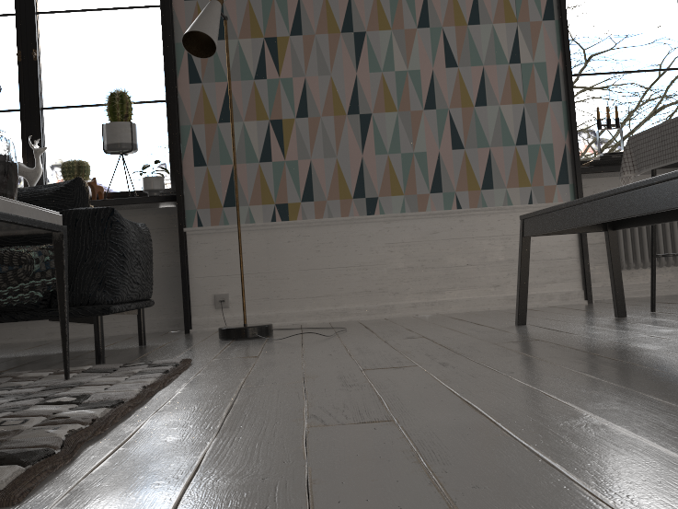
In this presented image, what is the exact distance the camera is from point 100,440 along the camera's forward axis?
145 cm

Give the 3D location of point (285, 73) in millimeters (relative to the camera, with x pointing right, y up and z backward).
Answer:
(-312, 1060, -4720)

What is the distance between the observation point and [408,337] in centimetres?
322

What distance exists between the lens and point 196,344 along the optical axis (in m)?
3.66

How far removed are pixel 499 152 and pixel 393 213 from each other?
72cm

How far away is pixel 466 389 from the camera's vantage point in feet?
5.74

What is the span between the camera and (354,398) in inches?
68.4

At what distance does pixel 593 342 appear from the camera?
8.26 feet

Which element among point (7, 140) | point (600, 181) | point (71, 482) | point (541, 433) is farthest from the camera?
point (600, 181)

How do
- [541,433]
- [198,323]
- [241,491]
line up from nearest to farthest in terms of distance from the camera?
[241,491] < [541,433] < [198,323]

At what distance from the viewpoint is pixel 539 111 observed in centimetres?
479

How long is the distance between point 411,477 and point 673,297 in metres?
4.08

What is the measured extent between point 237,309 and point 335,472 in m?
3.62

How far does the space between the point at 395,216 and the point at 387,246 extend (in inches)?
6.9

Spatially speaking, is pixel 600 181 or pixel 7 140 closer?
pixel 7 140

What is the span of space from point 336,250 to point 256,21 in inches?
56.0

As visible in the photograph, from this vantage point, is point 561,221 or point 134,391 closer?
point 134,391

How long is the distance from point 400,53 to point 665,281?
7.09ft

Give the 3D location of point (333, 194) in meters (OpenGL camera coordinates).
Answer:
(-0.03, 0.35, -4.71)

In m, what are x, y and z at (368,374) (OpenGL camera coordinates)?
(0.08, -0.31, -2.15)

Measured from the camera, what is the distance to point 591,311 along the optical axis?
3.99m

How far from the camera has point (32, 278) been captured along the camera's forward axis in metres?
2.91

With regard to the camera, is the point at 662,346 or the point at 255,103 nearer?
the point at 662,346
